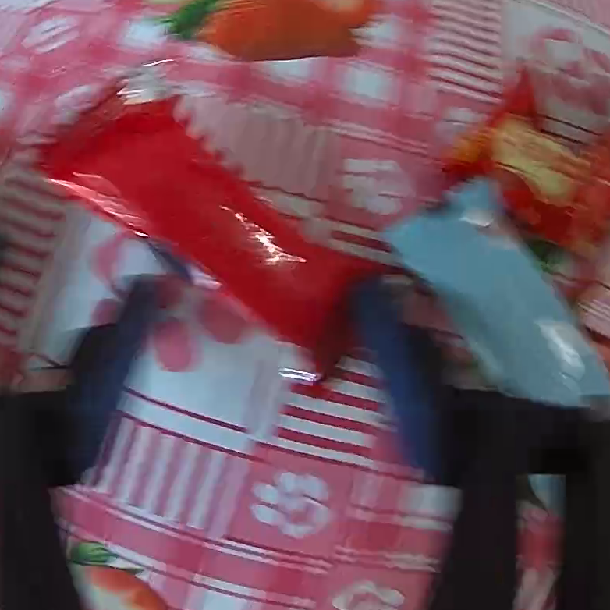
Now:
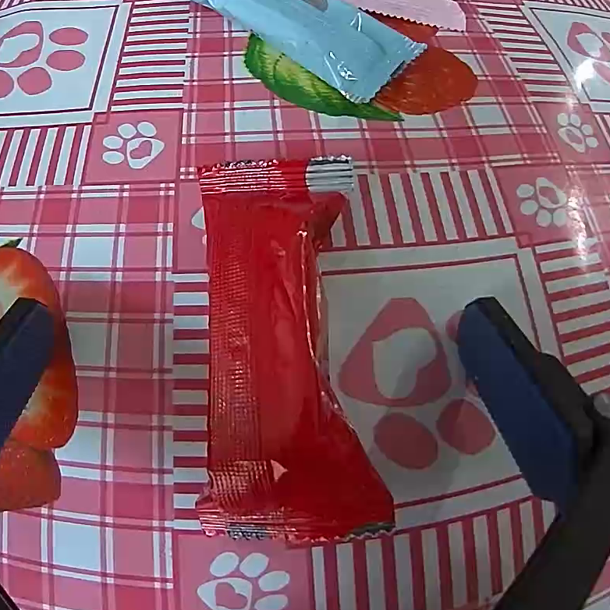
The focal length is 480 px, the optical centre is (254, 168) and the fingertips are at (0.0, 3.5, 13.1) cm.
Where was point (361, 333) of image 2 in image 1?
out of view
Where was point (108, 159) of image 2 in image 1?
[257, 514]
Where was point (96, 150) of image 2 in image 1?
[245, 498]
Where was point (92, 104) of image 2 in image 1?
[249, 424]
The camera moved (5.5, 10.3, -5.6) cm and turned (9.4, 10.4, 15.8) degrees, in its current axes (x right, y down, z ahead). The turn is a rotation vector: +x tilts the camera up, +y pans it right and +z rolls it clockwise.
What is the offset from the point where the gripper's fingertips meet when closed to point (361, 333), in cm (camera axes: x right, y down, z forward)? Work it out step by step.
Match in image 1: out of view, so can't triangulate
Depth by eye ~ 10.9 cm
Right of the camera ~ 2.6 cm
Down from the camera ~ 4.0 cm
Offset = (right, down, depth) - fingertips = (2.6, 4.0, 10.9) - (0.0, 3.5, 13.1) = (2.6, 0.5, -2.2) cm
Is that point where the fingertips would close? maybe
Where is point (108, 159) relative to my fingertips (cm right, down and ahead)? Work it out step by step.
Match in image 1: (257, 514)
Lens distortion: too large to triangulate
Depth by eye ~ 13.9 cm
Right of the camera ~ -4.4 cm
Down from the camera ~ -0.3 cm
Offset = (right, down, depth) - fingertips = (-4.4, -0.3, 13.9) - (0.0, 3.5, 13.1) = (-4.4, -3.8, 0.8) cm
Is that point where the fingertips would close? no
